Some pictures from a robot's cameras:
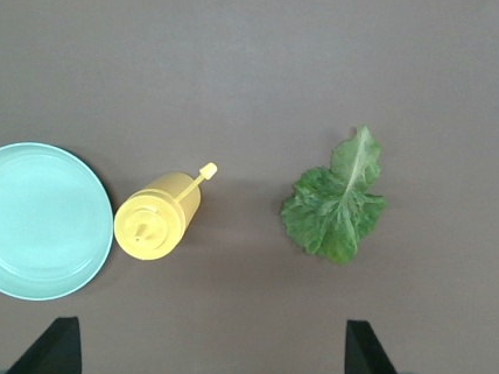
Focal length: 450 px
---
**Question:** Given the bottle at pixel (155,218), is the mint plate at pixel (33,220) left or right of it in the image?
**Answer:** Left.

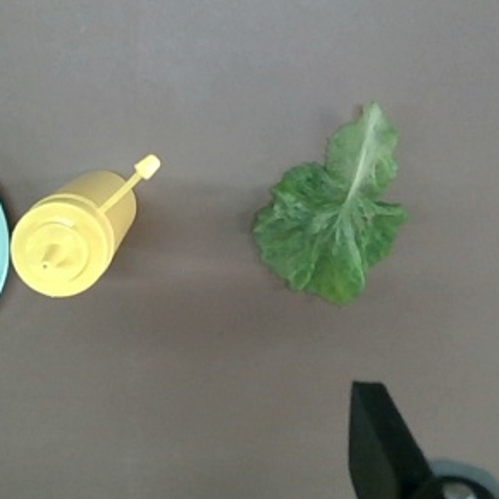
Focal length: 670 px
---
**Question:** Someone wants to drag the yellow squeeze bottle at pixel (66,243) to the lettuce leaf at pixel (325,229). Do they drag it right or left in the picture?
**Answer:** Right.

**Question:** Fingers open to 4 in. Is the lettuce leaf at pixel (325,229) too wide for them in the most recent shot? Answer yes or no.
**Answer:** Yes.

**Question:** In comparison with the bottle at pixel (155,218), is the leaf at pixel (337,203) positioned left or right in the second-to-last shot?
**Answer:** Right.

